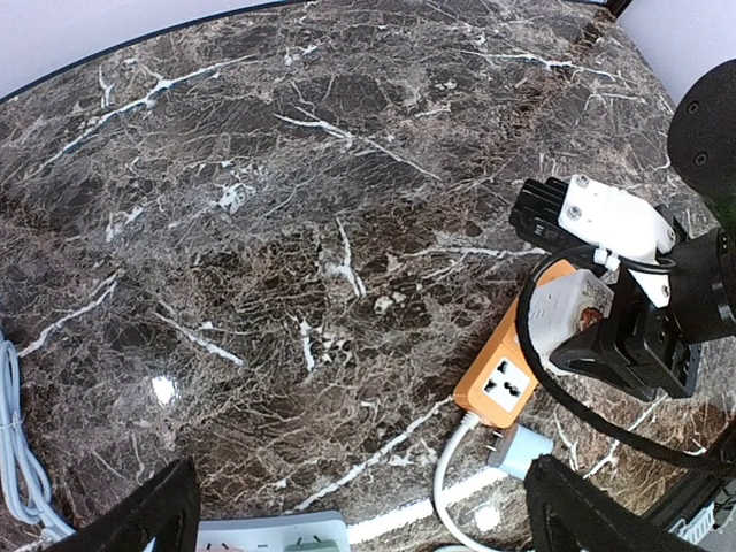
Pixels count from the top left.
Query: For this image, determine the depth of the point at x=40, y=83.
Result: approximately 13 in
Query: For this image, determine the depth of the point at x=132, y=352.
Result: approximately 11 in
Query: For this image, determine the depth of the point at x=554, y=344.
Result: approximately 10 in
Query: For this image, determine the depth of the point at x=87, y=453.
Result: approximately 10 in
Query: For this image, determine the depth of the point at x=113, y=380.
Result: approximately 11 in
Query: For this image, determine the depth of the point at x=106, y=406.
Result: approximately 11 in
